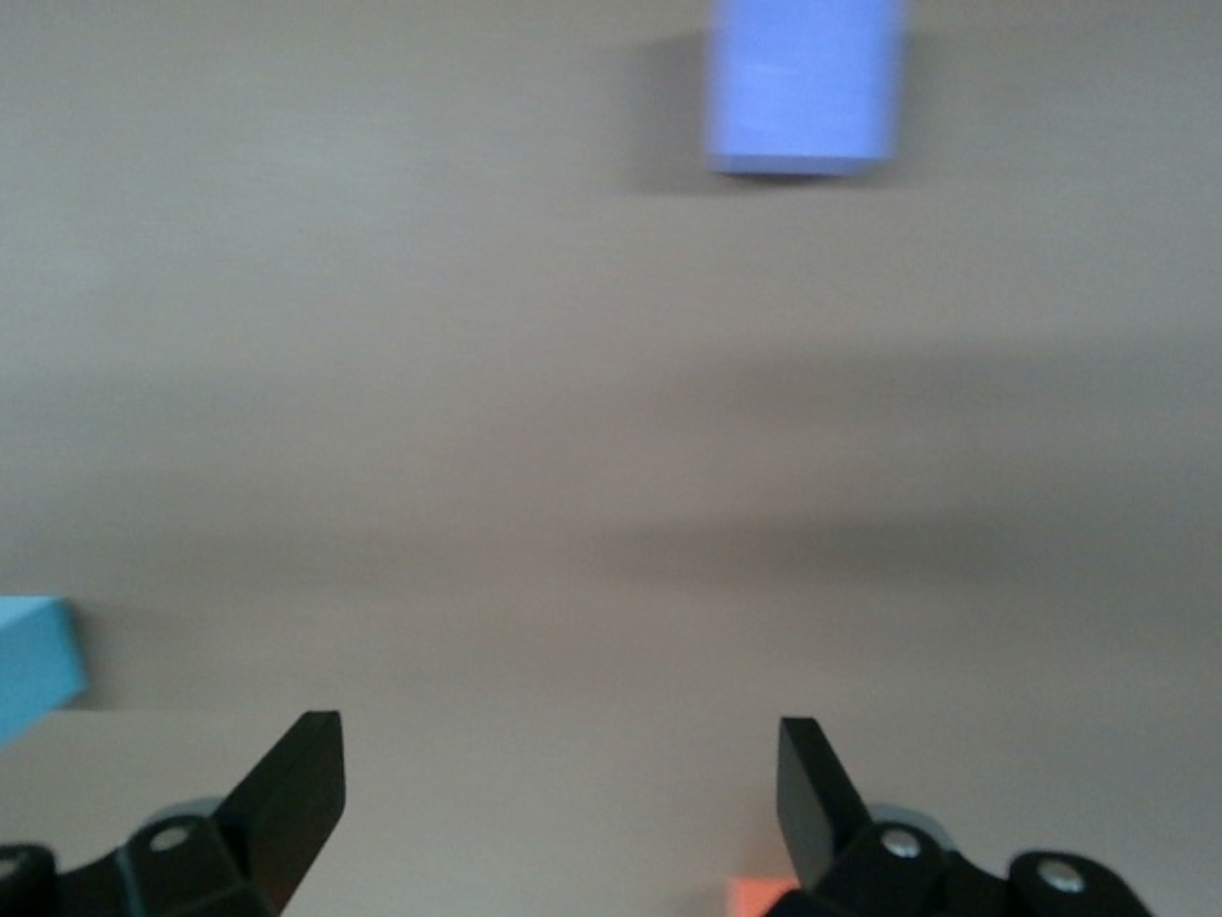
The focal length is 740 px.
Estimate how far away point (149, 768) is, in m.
0.45
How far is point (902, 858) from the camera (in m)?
0.10
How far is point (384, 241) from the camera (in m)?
0.35
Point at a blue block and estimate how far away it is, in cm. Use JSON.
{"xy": [41, 660], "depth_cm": 40.6}
